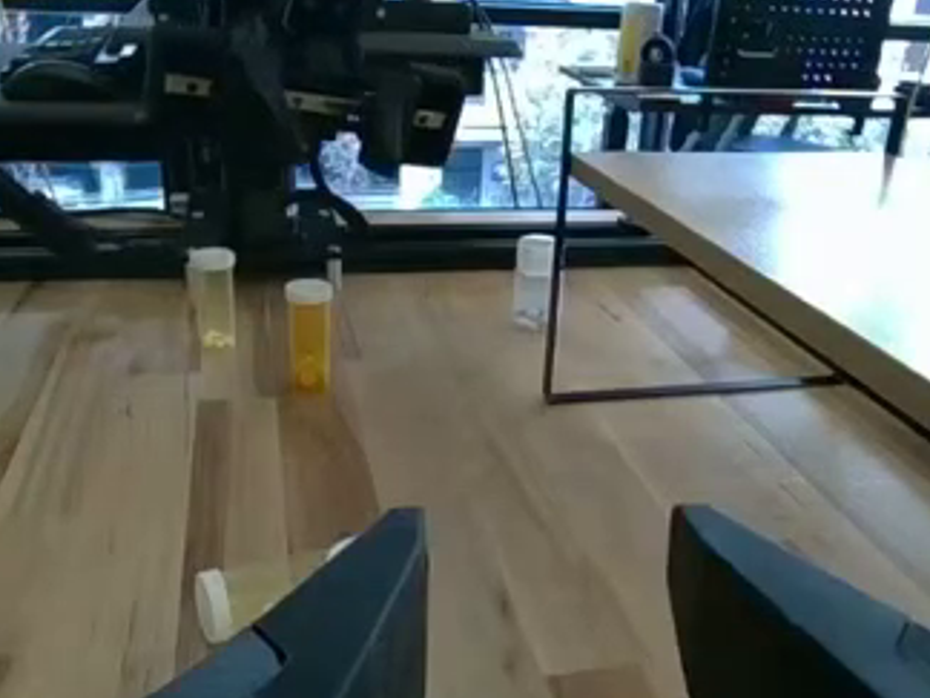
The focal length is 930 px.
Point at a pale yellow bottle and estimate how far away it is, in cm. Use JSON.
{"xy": [305, 294], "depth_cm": 55.7}
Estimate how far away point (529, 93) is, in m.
3.64
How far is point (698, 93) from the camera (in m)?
2.26
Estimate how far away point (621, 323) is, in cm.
67.1
